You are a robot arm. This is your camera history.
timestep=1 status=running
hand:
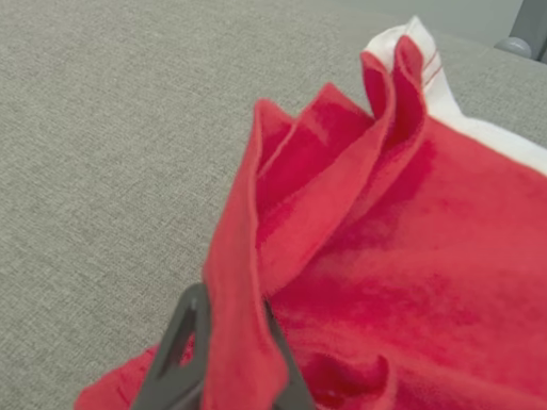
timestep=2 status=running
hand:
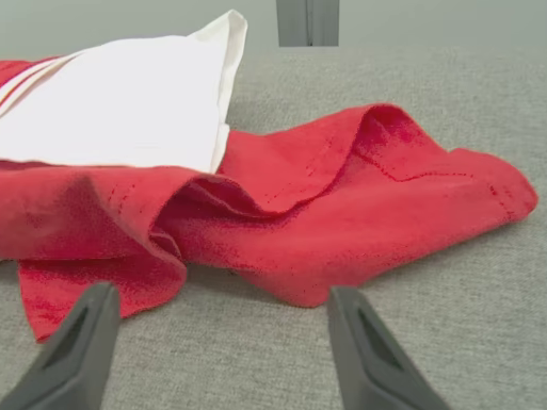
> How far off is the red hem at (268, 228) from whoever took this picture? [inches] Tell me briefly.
Around 7.4 inches.
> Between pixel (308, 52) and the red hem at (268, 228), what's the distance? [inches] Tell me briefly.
Somewhere around 8.3 inches.
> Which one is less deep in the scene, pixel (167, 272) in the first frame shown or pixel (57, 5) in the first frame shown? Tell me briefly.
Pixel (167, 272) in the first frame shown is closest.
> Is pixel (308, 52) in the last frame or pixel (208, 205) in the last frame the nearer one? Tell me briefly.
Should be pixel (208, 205) in the last frame.
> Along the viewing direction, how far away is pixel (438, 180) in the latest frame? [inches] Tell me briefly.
About 8.0 inches.
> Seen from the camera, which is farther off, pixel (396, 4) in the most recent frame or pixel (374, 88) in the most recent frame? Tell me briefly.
I think pixel (396, 4) in the most recent frame.
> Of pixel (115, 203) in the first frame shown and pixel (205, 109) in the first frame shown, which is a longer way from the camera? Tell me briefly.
Pixel (205, 109) in the first frame shown is deeper.
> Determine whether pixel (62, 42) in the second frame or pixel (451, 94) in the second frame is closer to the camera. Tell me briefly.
pixel (451, 94) in the second frame
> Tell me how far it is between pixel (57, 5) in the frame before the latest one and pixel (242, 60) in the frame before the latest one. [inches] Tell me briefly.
They're about 5.6 inches apart.
